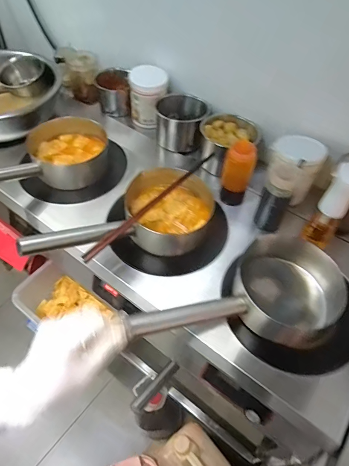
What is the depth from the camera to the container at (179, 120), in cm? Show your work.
Edge pixels: (182, 93), (182, 154)
Real span across the view ≈ 17.6 cm
Span in the image = 154 − 93 = 61 px
Focal length ≈ 330 px
Depth = focal length × real span / span in the image = 330 × 17.6 / 61 = 95.2 cm
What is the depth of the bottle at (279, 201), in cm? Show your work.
Edge pixels: (285, 164), (266, 232)
Real span across the view ≈ 16.1 cm
Span in the image = √((285 − 266)² + (232 − 164)²) = 71 px
Depth = focal length × real span / span in the image = 330 × 16.1 / 71 = 74.8 cm
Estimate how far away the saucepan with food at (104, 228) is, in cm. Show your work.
Edge pixels: (16, 245), (194, 172)
Real span across the view ≈ 41.0 cm
Span in the image = √((194 − 16)² + (245 − 172)²) = 192 px
Depth = focal length × real span / span in the image = 330 × 41.0 / 192 = 70.5 cm
